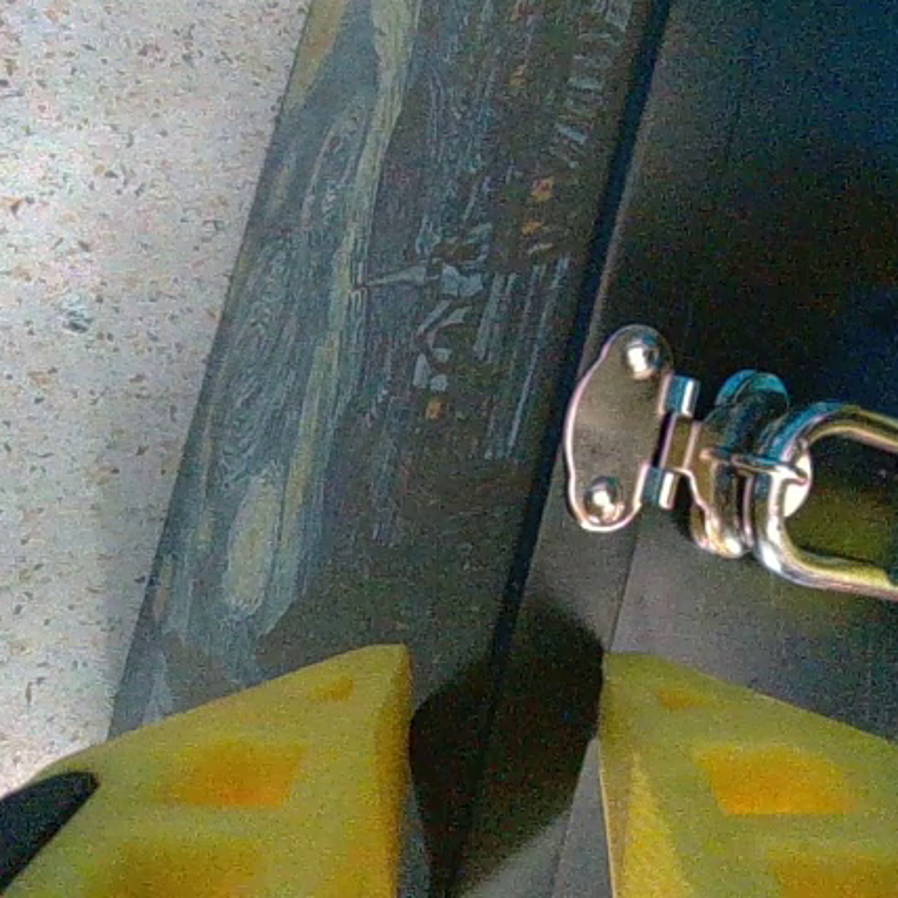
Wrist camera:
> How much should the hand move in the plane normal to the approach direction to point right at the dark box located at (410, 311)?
Left: 0.5 inches and up: 1.2 inches.
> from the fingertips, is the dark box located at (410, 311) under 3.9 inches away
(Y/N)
Y.
